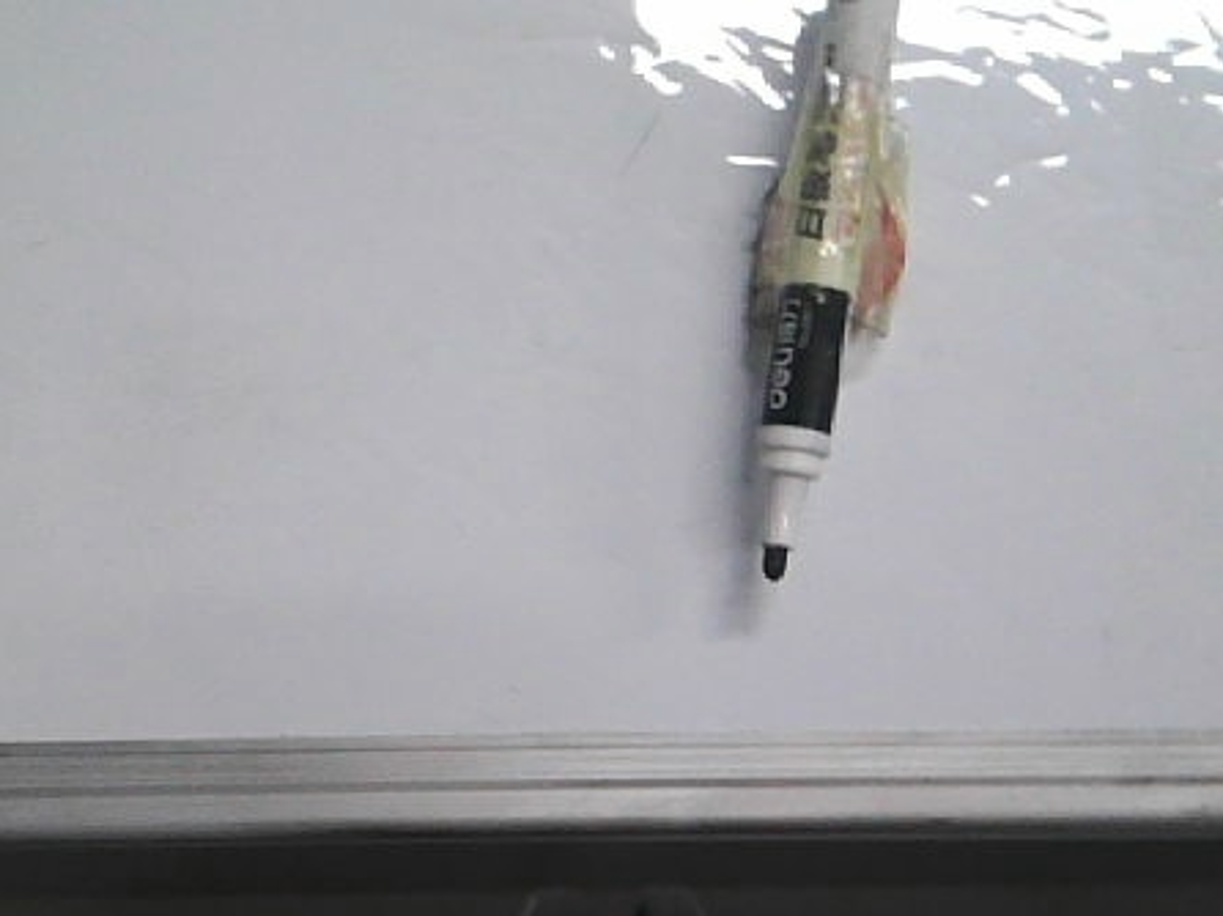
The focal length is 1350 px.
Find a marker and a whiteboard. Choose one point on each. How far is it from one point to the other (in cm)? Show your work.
Marker: pixel (832, 239), depth ~ 26.4 cm
Whiteboard: pixel (228, 368), depth ~ 28.2 cm
Difference in the image plane ~ 12.4 cm
Depth difference = 28.2 - 26.4 = 1.8 cm
Total distance = sqrt(difference in the image plane**2 + depth difference**2) = sqrt(12.4**2 + 1.8**2) = 12.5 cm
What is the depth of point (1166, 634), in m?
0.286
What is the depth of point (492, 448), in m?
0.283
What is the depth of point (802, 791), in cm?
27.7
